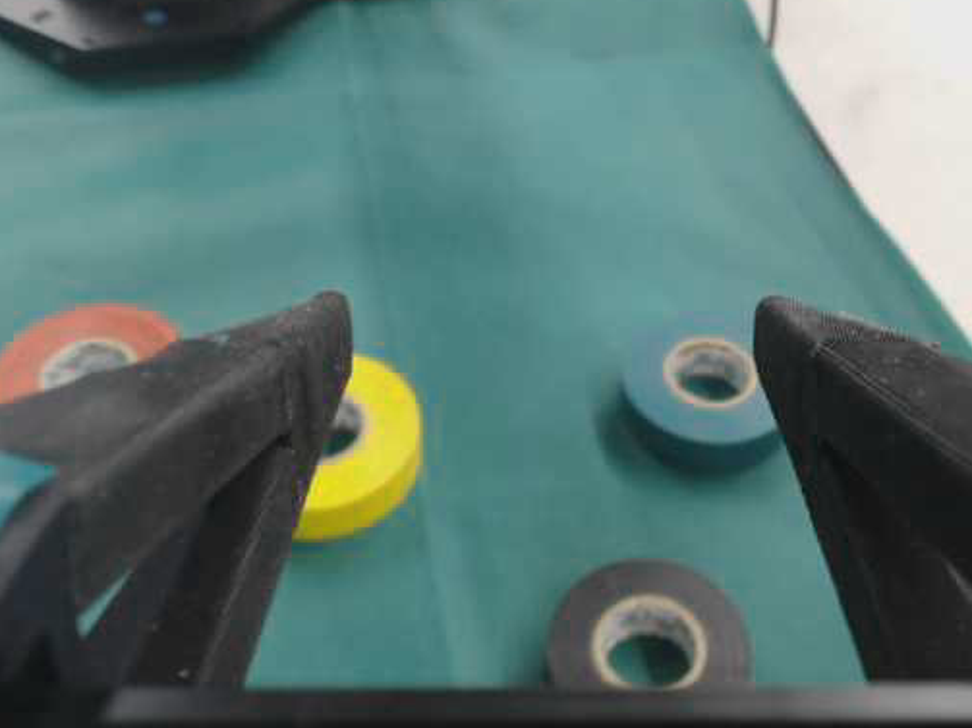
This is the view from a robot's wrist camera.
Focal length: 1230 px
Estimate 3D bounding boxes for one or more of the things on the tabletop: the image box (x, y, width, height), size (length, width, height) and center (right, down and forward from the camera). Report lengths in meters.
- black tape roll: [547, 560, 205, 129]; [0.065, 0.043, 0.021]; [0.053, 0.092, 0.420] m

